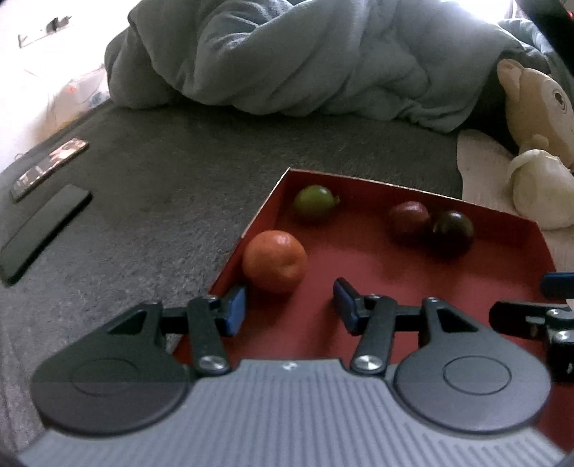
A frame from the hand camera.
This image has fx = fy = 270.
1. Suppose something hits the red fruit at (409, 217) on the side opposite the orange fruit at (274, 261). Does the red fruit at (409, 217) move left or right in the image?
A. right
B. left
B. left
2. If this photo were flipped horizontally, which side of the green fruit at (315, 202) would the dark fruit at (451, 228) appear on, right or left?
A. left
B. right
A. left
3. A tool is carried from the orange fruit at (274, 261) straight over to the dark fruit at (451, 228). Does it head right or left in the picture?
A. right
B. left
A. right
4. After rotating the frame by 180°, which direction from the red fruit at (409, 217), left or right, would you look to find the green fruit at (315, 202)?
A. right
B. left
A. right
